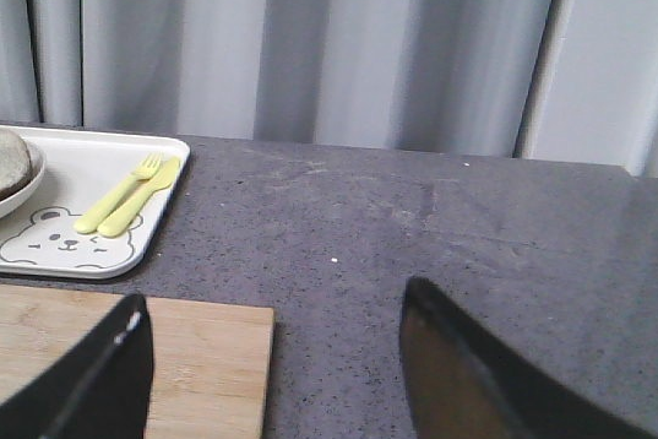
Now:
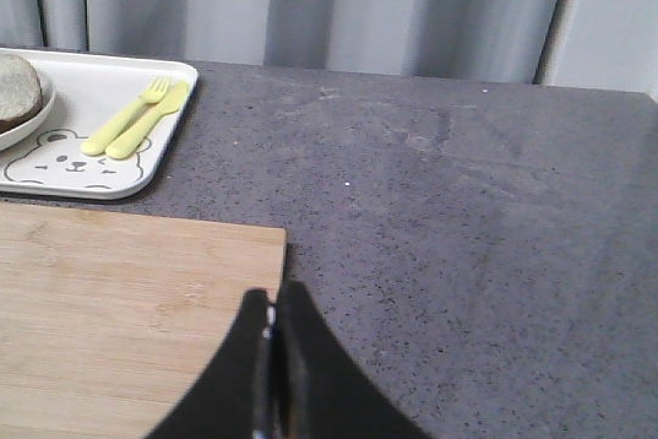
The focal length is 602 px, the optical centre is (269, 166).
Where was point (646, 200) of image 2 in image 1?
[624, 275]
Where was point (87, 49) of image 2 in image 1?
[82, 124]
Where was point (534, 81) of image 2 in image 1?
[514, 153]
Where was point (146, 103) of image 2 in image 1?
[138, 179]
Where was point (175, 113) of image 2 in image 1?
[166, 189]
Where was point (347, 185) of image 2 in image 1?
[334, 262]
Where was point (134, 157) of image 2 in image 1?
[125, 235]
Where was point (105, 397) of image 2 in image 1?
out of view
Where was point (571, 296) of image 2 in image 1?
[554, 374]
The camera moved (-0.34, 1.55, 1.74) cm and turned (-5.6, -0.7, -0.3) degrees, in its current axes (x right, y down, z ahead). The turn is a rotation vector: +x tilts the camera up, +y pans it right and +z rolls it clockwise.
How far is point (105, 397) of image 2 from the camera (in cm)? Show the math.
Same point in image 1: out of view, so can't triangulate
Depth by eye ~ 31.0 cm
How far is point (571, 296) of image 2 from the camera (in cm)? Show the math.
Same point in image 1: (554, 374)
Lens distortion: small
Corrected for the turn = (554, 374) rotated by (5.6, 0.7, 0.3) degrees = (554, 313)
Shift in x = 554 - 571 = -17 px
Pixels from centre = 554 - 269 = 285 px
Depth = (focal length * move right - pixels from centre * move ahead) / shift = (602 * (-0.34) - 285 * 1.74) / (-17) = (-204.68 - 495.9) / (-17) = -700.58 / (-17) = 41.2 cm
